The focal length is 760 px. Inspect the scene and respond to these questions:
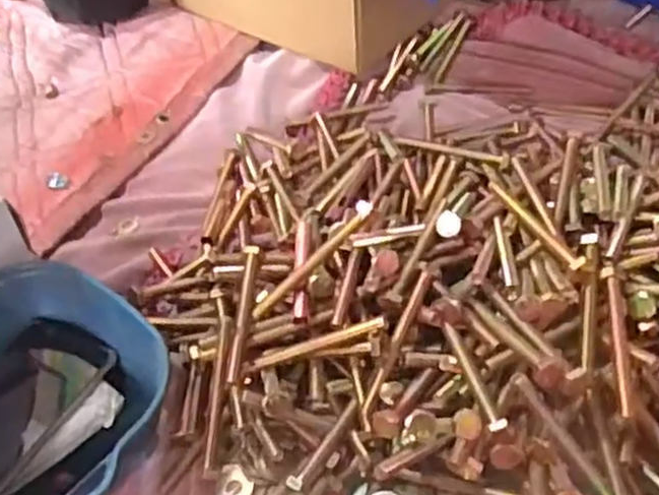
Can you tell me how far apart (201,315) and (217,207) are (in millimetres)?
124

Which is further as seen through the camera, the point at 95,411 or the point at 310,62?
the point at 310,62

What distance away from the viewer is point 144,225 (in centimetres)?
66.7

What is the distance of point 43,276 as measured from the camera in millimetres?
515

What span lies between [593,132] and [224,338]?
0.403 meters

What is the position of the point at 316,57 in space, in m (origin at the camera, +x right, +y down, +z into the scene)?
(-0.014, -0.196, 0.797)

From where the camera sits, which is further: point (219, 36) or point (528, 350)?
point (219, 36)

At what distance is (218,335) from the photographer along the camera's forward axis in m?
0.494

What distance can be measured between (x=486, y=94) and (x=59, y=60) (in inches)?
18.08

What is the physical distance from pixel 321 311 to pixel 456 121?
0.296m

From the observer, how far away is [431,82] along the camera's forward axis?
789 millimetres

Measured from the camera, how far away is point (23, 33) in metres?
0.880

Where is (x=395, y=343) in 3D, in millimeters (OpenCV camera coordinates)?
(41, 60, 477)

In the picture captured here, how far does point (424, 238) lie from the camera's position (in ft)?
1.727

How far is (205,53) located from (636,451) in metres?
0.587

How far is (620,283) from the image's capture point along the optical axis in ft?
1.629

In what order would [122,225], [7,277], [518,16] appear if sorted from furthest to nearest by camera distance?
[518,16], [122,225], [7,277]

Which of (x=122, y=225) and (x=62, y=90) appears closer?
(x=122, y=225)

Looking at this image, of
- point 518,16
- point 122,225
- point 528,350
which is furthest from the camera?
point 518,16

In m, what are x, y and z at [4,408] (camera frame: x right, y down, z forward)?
(-0.262, 0.129, 0.596)

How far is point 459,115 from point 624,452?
1.224 feet

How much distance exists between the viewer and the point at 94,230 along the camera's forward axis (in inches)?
25.76

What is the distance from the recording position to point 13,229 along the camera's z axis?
559 mm
